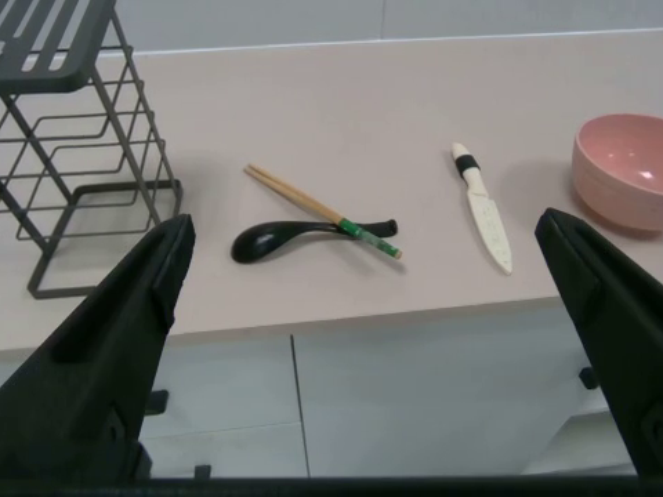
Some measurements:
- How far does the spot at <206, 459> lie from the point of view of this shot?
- 62 centimetres, roughly.
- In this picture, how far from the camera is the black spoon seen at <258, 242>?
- Depth: 43 centimetres.
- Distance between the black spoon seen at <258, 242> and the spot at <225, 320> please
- approx 8 centimetres
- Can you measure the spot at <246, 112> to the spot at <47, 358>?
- roughly 61 centimetres
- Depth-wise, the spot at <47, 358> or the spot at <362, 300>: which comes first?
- It looks like the spot at <47, 358> is nearer.
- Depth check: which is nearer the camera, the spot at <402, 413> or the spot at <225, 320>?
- The spot at <225, 320> is closer.
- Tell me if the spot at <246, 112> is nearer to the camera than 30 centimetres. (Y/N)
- N
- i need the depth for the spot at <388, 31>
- 82 centimetres, roughly.
